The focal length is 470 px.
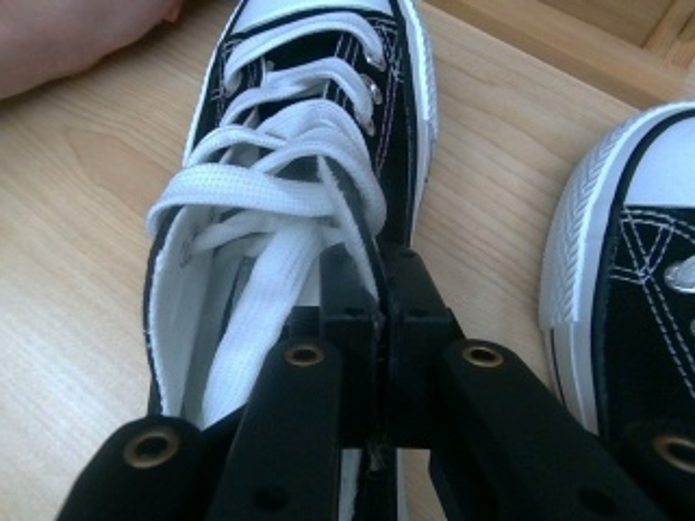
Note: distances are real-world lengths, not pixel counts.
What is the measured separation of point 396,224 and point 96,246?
124mm

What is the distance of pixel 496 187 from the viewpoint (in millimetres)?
200

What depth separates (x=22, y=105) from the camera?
20.9cm

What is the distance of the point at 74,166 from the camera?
0.650 feet

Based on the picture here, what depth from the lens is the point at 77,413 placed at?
16.3 cm

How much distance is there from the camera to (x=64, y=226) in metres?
0.188

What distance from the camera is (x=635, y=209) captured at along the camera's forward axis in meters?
0.151

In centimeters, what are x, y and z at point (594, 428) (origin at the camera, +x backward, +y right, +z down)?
(-14.2, 7.2, 4.9)

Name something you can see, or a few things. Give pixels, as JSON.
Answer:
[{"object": "sneakers", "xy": [294, 196]}]

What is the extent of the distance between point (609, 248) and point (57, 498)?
198mm

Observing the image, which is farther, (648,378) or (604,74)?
(604,74)

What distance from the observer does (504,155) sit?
206mm

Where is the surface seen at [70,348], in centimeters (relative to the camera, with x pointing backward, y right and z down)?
(-17.1, -10.5, 3.3)

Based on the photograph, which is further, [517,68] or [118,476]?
[517,68]

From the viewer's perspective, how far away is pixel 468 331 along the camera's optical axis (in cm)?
17.8

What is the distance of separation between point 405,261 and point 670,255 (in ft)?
0.290

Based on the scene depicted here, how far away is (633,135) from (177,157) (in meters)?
0.173

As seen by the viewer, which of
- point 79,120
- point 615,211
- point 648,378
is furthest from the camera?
point 79,120
